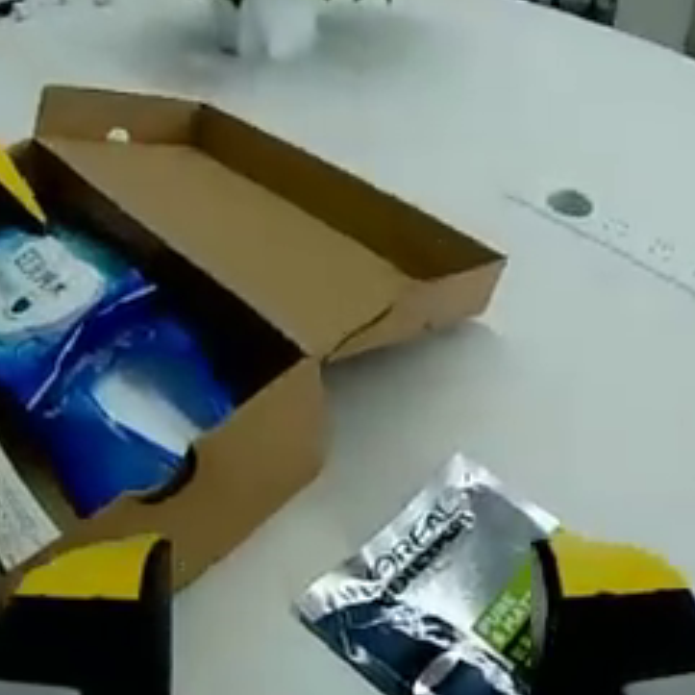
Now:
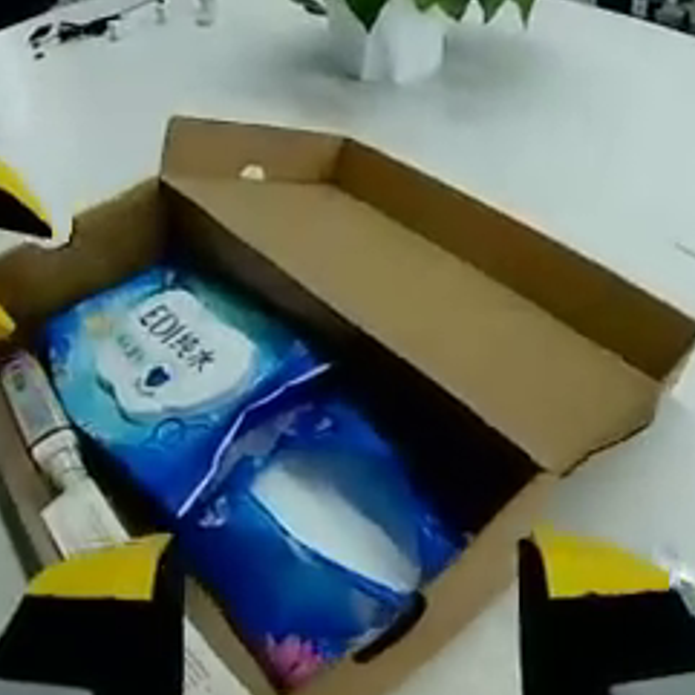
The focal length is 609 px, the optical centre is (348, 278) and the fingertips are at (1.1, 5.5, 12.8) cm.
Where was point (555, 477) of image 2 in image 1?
[315, 362]
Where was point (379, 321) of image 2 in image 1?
[203, 252]
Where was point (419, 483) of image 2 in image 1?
[218, 375]
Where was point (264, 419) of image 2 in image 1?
[105, 335]
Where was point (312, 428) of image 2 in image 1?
[142, 340]
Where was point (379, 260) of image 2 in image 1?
[215, 206]
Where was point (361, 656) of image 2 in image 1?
[145, 499]
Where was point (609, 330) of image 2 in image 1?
[411, 258]
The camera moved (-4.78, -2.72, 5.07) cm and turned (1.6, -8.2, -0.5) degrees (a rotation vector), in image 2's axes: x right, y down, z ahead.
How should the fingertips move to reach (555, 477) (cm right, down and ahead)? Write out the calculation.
Match in image 1: (315, 362)
Lens distortion: too large to triangulate
Depth by eye ≈ 18.7 cm
Right of the camera ≈ 6.9 cm
Down from the camera ≈ 6.6 cm
Offset = (right, down, depth) - fingertips = (6.9, 6.6, 18.7) - (1.1, 5.5, 12.8) = (5.8, 1.1, 5.9) cm
Between the fingers? no
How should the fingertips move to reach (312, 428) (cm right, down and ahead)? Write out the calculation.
Match in image 1: (142, 340)
Lens distortion: too large to triangulate
Depth by eye ≈ 25.9 cm
Right of the camera = (x - centre x) · depth / focal length = (312 - 348) · 25.9 / 609 = -1.5 cm
Down from the camera = (y - centre y) · depth / focal length = (428 - 278) · 25.9 / 609 = 6.4 cm
Offset = (right, down, depth) - fingertips = (-1.5, 6.4, 25.9) - (1.1, 5.5, 12.8) = (-2.6, 0.9, 13.1) cm
Between the fingers? no
